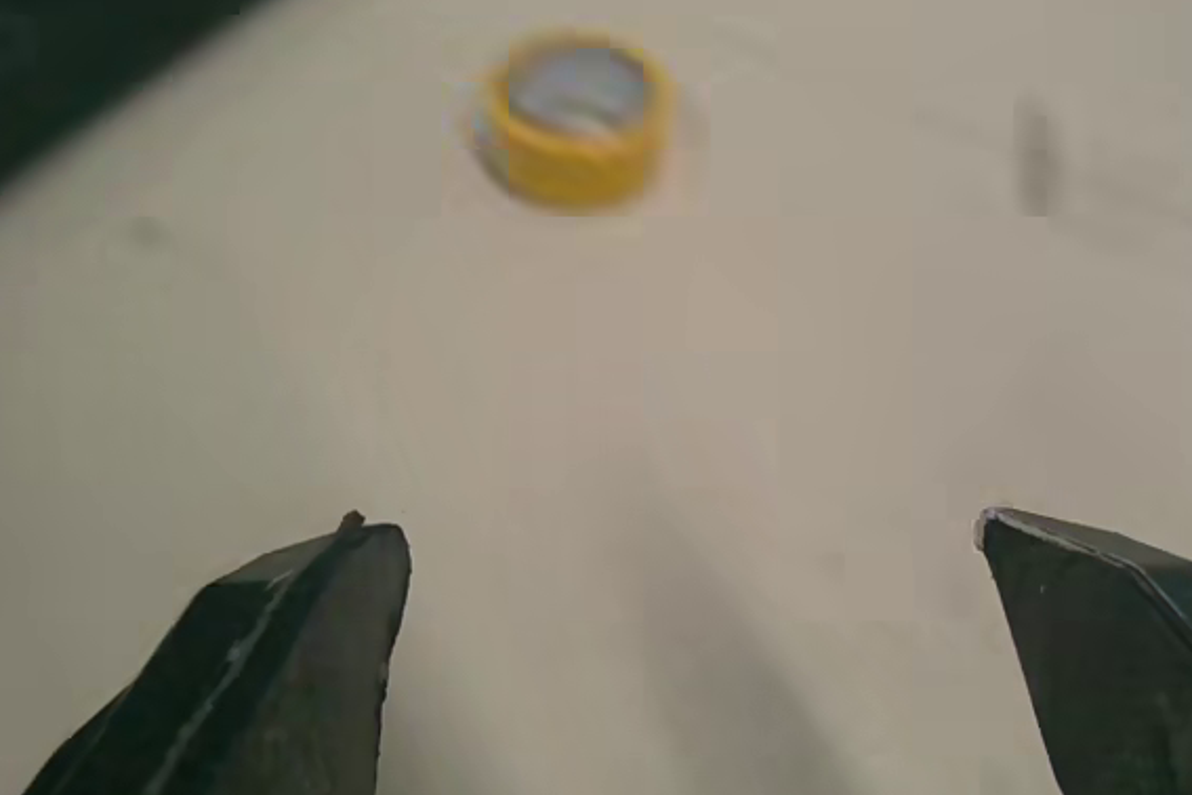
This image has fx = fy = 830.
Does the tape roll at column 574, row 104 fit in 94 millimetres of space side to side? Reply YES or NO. YES
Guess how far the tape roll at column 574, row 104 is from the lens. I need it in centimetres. about 20.4 centimetres
